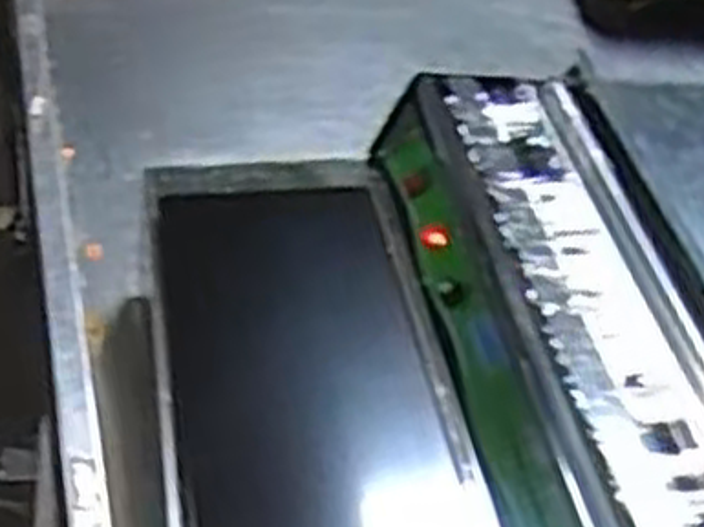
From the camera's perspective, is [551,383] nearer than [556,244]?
Yes

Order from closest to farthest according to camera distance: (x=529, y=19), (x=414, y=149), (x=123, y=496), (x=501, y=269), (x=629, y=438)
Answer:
(x=629, y=438) → (x=501, y=269) → (x=123, y=496) → (x=414, y=149) → (x=529, y=19)

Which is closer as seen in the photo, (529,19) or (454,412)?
(454,412)

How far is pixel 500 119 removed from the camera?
29.93 inches

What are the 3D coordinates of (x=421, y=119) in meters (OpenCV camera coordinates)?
(0.041, -0.087, 0.795)

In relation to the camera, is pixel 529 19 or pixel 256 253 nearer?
pixel 256 253

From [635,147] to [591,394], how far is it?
0.717 ft

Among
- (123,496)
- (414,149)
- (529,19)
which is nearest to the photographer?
(123,496)

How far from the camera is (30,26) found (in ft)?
3.278

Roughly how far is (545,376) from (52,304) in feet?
1.070

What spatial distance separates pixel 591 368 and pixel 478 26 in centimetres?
68.5

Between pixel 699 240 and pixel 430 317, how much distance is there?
0.472 ft

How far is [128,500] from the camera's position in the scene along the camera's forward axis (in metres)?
0.726

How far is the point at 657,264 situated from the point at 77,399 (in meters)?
0.318

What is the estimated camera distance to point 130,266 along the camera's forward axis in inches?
35.11

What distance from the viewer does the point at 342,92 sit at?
3.895 feet

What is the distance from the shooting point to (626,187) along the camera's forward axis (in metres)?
0.727

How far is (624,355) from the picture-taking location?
0.604 metres

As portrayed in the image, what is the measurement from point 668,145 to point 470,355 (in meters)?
0.187

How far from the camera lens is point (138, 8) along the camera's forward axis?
3.547 feet

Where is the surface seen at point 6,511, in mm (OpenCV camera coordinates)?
(-440, 317, 1602)

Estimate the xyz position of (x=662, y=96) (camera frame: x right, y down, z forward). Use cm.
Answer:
(18.9, -10.3, 81.9)

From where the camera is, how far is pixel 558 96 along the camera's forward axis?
0.778 meters
